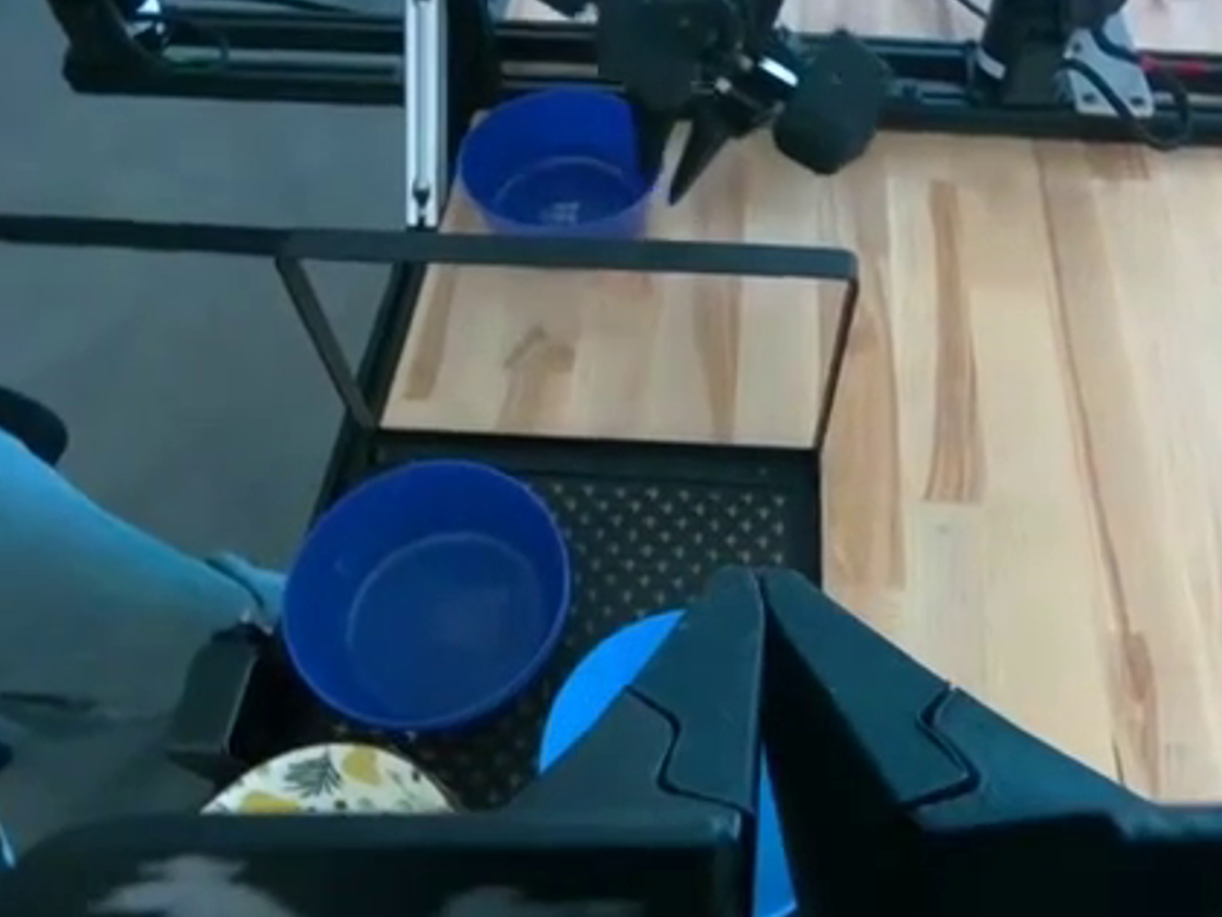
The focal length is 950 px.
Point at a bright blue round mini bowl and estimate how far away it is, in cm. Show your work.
Pixel: (431, 576)
Edge pixels: (285, 596), (567, 596)
Size in the image = 567 − 285 = 282 px
Actual size ≈ 11.8 cm
Distance = focal length × actual size / size in the image = 950 × 11.8 / 282 = 39.8 cm
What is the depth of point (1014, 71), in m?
0.598
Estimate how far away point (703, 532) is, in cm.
46.7
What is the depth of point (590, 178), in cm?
59.5
